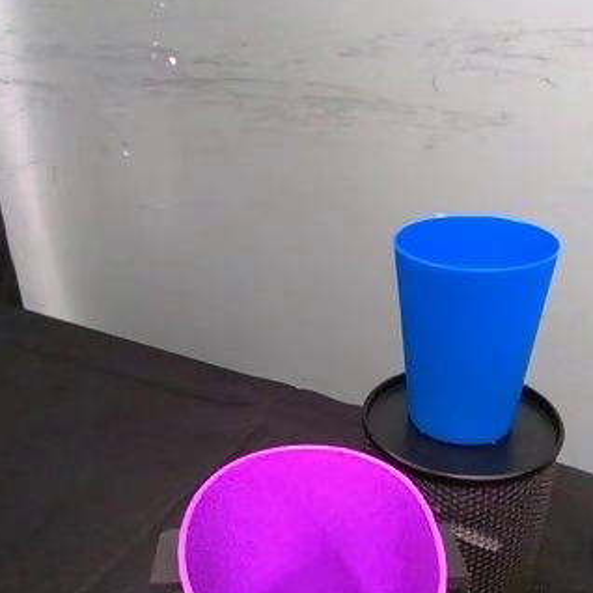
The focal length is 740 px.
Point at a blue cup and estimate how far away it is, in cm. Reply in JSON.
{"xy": [474, 273], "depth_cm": 26.1}
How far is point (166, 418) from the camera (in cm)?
49.8
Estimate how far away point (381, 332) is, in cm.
82.3
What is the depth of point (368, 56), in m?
0.70
